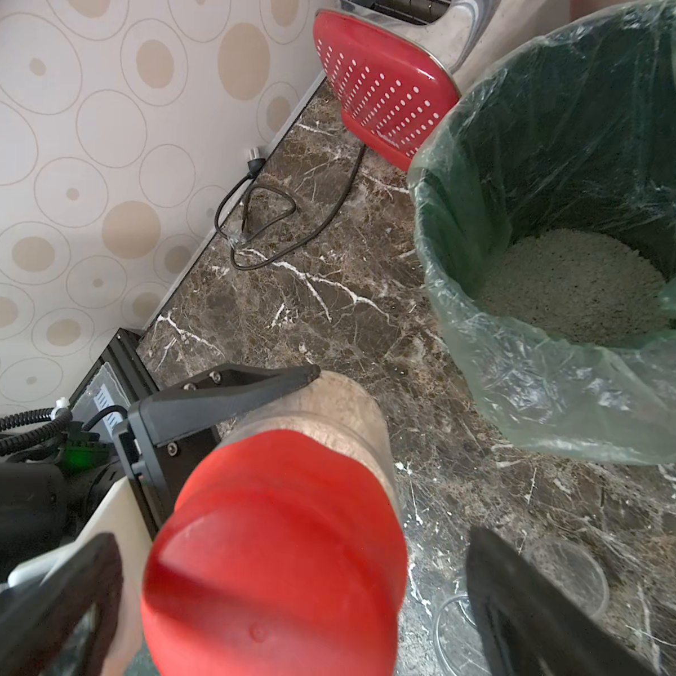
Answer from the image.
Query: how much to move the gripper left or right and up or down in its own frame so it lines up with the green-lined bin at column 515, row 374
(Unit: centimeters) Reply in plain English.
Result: It's 11.9 cm right and 2.1 cm down in the gripper's frame.
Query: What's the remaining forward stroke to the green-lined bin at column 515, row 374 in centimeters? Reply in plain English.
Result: The green-lined bin at column 515, row 374 is 11.4 cm ahead.
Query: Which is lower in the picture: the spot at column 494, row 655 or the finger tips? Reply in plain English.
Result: The spot at column 494, row 655 is lower in the picture.
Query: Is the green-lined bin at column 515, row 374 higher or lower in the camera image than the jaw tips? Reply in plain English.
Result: The green-lined bin at column 515, row 374 is higher in the camera image.
